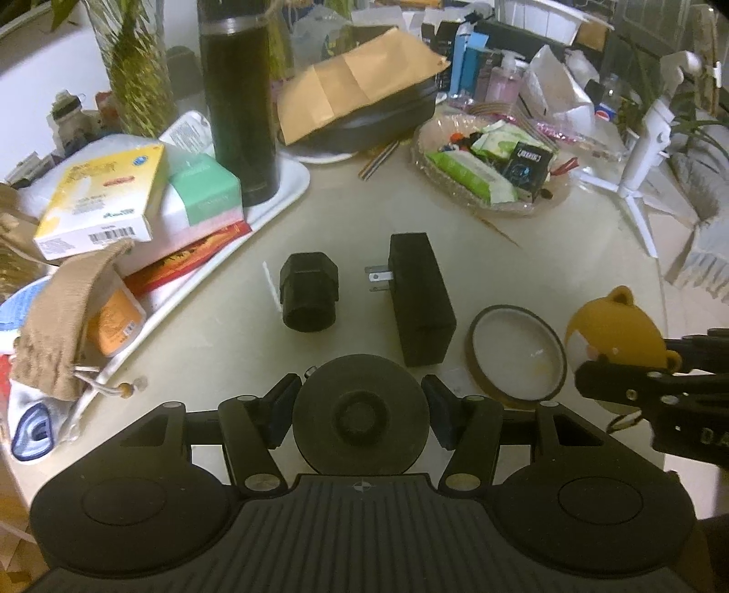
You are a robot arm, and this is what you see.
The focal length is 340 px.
**Question:** Give me the depth of the tall black flask at column 239, row 105. A rough figure will do. Tell me briefly.
**Answer:** Close to 26 cm.

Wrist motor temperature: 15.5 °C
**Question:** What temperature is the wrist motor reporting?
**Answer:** The wrist motor is reporting 15.5 °C.

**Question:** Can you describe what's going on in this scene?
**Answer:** A black gripper is holding a round object above a cluttered pale table. A few items, including a dark block and a ring-shaped roll, lie in the middle of the table. Around them are a tray of boxes and packets, a tall bottle, a dish of small packets and a little tripod.

**Question:** I'm trying to tell which is farther from the camera, the black hexagonal cap at column 310, row 292 or the brown envelope at column 360, row 87. Tell me briefly.
**Answer:** Farther: the brown envelope

**Question:** Pick the farther one: the white tray at column 292, row 187 or the bear case at column 613, row 333. Answer in a sentence.
**Answer:** The white tray is deeper.

**Question:** What distance is there between the brown envelope at column 360, row 87 and the tall black flask at column 239, row 105? A rough figure will do. Answer in a sentence.
**Answer:** I'd say 14 cm.

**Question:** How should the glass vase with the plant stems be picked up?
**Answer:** Grip it gently but firmly around the body and keep it upright so it doesn't break or spill.

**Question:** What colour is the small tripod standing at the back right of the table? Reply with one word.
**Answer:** White

